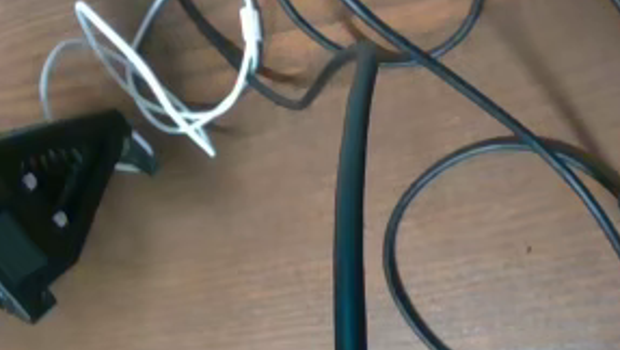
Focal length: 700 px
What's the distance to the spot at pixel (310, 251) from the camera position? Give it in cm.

35.6 centimeters

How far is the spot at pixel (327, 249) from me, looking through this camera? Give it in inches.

13.9 inches

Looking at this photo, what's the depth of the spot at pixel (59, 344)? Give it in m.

0.417 meters

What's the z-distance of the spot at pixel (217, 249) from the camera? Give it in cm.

38.0 centimeters

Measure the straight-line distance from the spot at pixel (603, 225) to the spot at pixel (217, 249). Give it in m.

0.196 meters

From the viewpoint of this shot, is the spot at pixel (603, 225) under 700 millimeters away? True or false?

true

